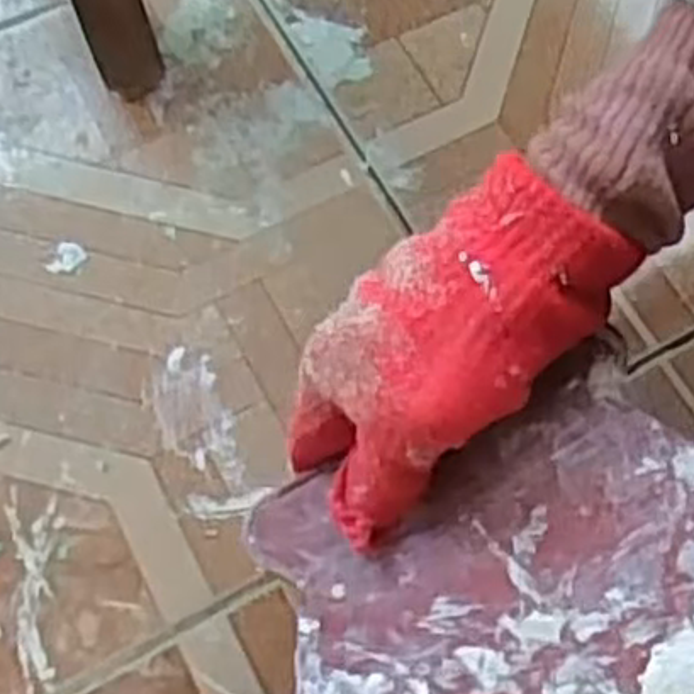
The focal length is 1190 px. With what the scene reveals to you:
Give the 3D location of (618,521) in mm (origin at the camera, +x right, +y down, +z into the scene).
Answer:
(82, 52, 356)

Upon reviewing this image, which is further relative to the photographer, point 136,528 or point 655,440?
point 136,528

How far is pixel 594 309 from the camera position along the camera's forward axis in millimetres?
361

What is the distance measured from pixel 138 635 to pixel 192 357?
0.112 meters

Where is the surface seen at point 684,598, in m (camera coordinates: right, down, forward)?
(0.096, 0.072, 0.337)

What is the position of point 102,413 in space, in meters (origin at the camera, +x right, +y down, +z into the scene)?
(-0.097, 0.025, 0.502)

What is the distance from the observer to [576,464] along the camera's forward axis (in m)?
0.369

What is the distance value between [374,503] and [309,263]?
0.177m

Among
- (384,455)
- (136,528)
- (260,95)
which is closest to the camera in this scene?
(384,455)

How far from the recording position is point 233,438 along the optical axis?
1.620ft

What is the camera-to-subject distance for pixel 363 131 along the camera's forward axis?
1.810 feet

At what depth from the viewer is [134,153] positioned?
554mm

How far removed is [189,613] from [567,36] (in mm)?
319

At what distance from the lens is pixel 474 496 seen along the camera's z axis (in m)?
0.376

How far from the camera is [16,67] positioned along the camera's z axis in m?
0.580

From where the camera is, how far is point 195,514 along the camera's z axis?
1.582ft

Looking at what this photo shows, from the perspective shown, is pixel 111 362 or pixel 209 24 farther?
pixel 209 24

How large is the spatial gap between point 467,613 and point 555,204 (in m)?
0.124

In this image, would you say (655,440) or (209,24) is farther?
(209,24)

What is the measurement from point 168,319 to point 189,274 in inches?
0.88

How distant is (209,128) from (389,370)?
0.799ft

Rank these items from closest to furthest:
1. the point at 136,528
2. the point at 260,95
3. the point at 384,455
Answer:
1. the point at 384,455
2. the point at 136,528
3. the point at 260,95

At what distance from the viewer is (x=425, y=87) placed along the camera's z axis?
22.12 inches
